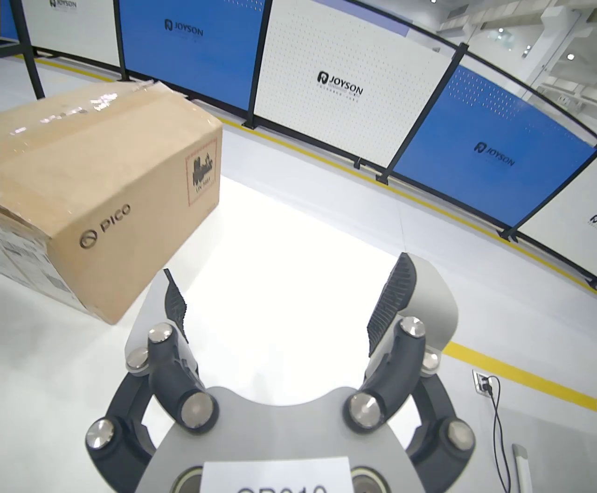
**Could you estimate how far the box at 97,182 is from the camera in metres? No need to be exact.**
0.22 m or so.

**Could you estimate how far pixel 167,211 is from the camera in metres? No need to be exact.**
0.31 m or so.

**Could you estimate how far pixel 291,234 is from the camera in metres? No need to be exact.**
0.49 m or so.

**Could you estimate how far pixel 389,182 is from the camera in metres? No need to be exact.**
2.28 m or so.

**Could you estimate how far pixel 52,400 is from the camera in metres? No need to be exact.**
0.23 m or so.

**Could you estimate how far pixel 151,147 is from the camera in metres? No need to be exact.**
0.27 m or so.

